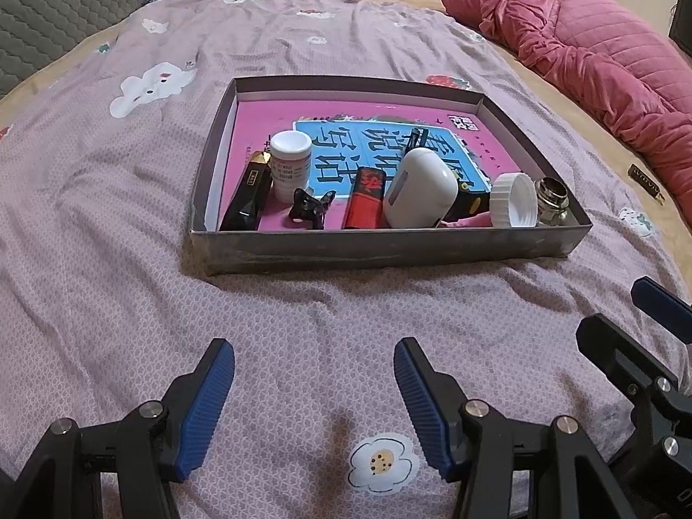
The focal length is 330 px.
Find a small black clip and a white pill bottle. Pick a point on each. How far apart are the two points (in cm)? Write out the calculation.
Small black clip: pixel (311, 206), depth ≈ 20.8 cm
White pill bottle: pixel (290, 164), depth ≈ 19.8 cm
Difference in the image plane ≈ 2.8 cm
Depth difference = 20.8 - 19.8 = 1.0 cm
Distance = √(difference in the image plane² + depth difference²) = √(2.8² + 1.0²) = 3.0 cm
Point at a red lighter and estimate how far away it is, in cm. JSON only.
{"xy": [365, 198], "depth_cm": 21.8}
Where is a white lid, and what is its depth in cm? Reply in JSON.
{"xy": [514, 201], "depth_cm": 19.3}
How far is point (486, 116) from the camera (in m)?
0.330
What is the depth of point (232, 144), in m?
0.269
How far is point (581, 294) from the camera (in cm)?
19.5
